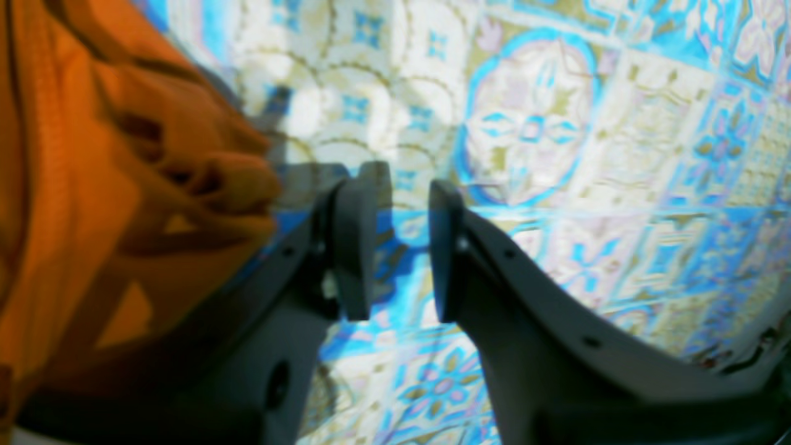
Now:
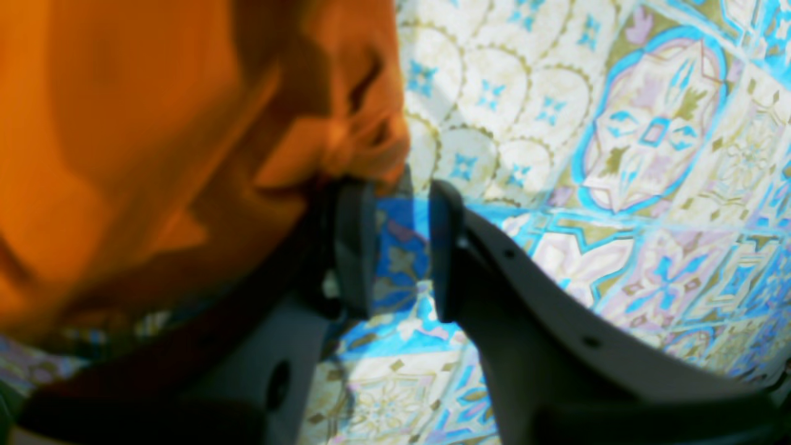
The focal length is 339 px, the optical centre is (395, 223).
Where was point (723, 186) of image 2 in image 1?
[619, 172]
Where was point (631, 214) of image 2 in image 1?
[530, 206]
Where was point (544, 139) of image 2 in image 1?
[421, 145]
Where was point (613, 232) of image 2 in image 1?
[515, 224]
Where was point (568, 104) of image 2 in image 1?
[435, 111]
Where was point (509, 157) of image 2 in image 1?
[390, 164]
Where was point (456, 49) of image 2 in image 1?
[309, 70]
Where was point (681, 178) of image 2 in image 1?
[571, 169]
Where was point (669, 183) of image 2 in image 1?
[560, 174]
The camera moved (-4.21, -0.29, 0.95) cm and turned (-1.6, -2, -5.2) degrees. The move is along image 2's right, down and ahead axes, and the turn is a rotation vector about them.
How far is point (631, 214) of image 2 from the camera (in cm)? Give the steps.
Match in image 1: (530, 206)
Lens distortion: small
Without the rotation = (530, 206) rotated by (1.6, 2, 5.2) degrees = (546, 209)
Disparity in x = 546 - 631 = -85 px
Pixels from centre = 546 - 395 = 151 px
Depth = (focal length × move right - pixels from centre × move ahead) / disparity = (339 × (-4.21) - 151 × 0.95) / (-85) = (-1427.19 - 143.45) / (-85) = -1570.64 / (-85) = 18.5 cm
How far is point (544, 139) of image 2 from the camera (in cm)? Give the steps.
Match in image 1: (421, 145)
Lens distortion: small
Without the rotation = (421, 145) rotated by (1.6, 2, 5.2) degrees = (441, 138)
Disparity in x = 441 - 544 = -103 px
Pixels from centre = 441 - 395 = 46 px
Depth = (focal length × move right - pixels from centre × move ahead) / disparity = (339 × (-4.21) - 46 × 0.95) / (-103) = (-1427.19 - 43.7) / (-103) = -1470.89 / (-103) = 14.3 cm
